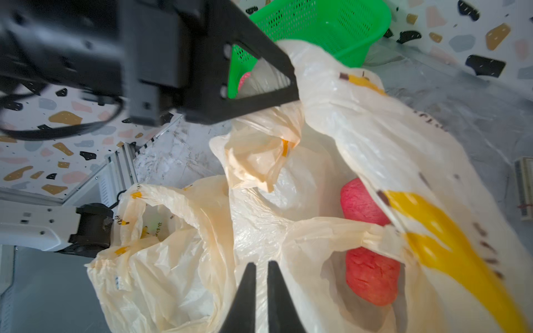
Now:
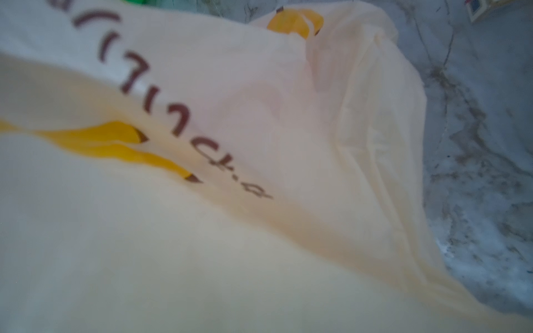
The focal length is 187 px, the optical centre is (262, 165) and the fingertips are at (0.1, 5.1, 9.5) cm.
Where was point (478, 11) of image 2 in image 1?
[525, 217]
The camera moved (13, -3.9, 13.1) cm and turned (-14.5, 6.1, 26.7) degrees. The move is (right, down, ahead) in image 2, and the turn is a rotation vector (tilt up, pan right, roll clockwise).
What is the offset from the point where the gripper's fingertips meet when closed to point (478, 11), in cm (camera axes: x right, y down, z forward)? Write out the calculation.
In image 1: (525, 217)
Lens distortion: small, but non-square pixels can throw off triangulation
Depth ≈ 15.9 cm
Right of the camera ≈ 18.5 cm
Down from the camera ≈ -12.3 cm
From the fingertips = (right, down, depth) - fingertips = (18.5, -12.3, 15.9) - (0.1, 5.1, 9.5) = (18.4, -17.4, 6.4) cm
Would the fingertips close on that exact spot? no
